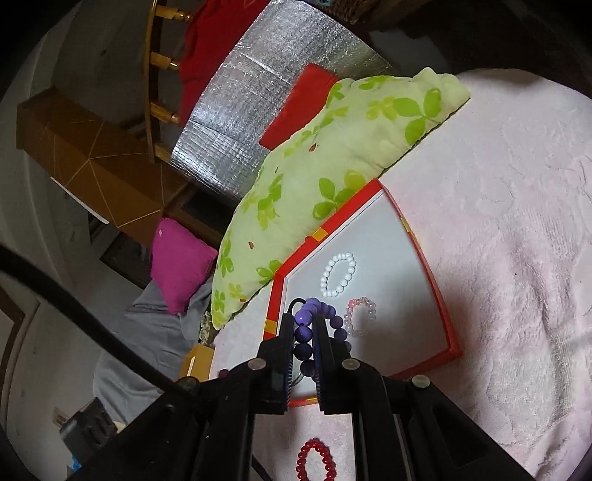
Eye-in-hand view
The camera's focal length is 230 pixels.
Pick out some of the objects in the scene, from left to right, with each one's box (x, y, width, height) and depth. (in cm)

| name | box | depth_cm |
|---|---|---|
| gray blanket | [93, 277, 119, 148] | 81.6 |
| magenta pillow | [151, 218, 67, 96] | 88.9 |
| green floral pillow | [212, 68, 257, 261] | 31.9 |
| red cushion | [259, 64, 80, 86] | 67.5 |
| red and white box | [263, 179, 199, 227] | 17.8 |
| white bead bracelet | [320, 253, 36, 44] | 31.7 |
| pink bead bracelet | [343, 297, 33, 39] | 24.7 |

